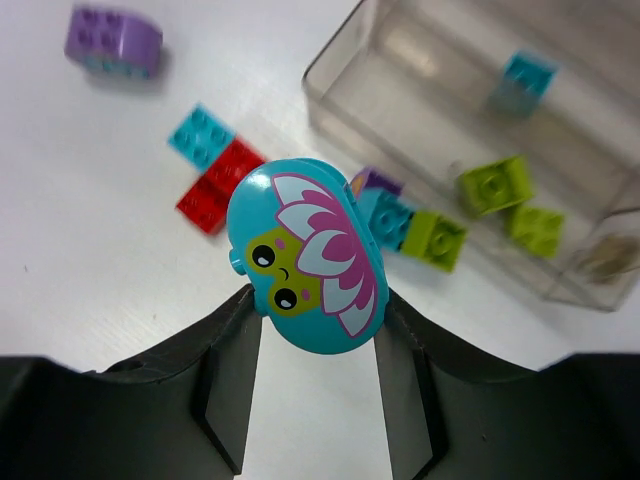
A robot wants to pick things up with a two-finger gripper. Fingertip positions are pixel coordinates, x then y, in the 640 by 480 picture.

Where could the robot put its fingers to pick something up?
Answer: [[486, 60], [541, 122]]

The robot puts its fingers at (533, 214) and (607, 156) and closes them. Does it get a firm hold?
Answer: No

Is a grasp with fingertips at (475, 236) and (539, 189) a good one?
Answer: Yes

